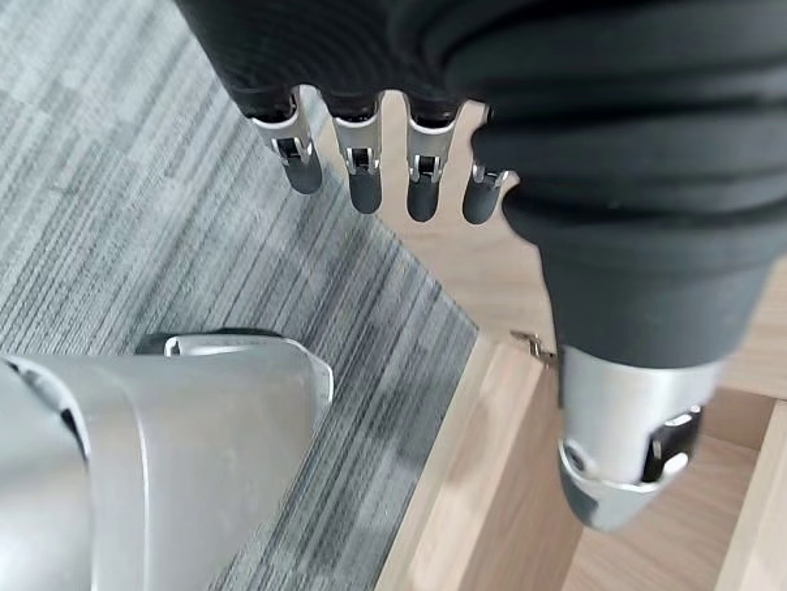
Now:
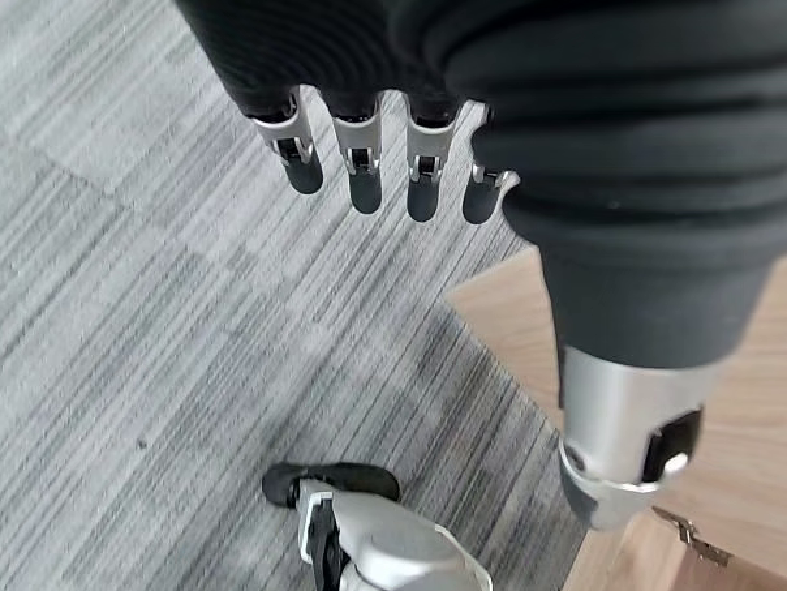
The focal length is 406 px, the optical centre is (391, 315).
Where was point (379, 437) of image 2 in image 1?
[263, 301]
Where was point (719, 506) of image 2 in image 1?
hidden
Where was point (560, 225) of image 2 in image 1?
on the gripper
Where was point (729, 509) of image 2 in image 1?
hidden
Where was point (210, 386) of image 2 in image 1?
[49, 255]
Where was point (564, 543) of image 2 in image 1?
[446, 380]
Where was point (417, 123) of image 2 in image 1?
on the gripper
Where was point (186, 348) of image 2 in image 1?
[8, 212]
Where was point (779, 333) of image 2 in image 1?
hidden
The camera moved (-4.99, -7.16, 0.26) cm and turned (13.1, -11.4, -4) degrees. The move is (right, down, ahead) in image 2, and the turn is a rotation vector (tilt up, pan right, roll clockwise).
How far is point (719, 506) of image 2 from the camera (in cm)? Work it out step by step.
Same point in image 1: hidden, so can't triangulate
Depth by eye ≈ 40.4 cm
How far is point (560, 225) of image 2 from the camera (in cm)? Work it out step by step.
Same point in image 1: it moves with the camera, so can't triangulate
Depth by eye ≈ 5.2 cm
